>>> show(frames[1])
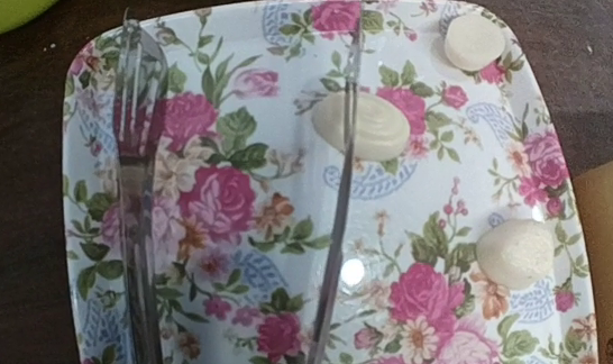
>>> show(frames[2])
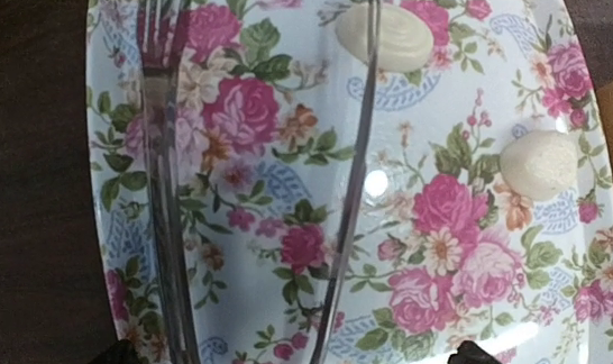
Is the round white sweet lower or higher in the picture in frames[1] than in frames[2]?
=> lower
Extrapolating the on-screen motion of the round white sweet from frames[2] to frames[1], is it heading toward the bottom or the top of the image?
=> the bottom
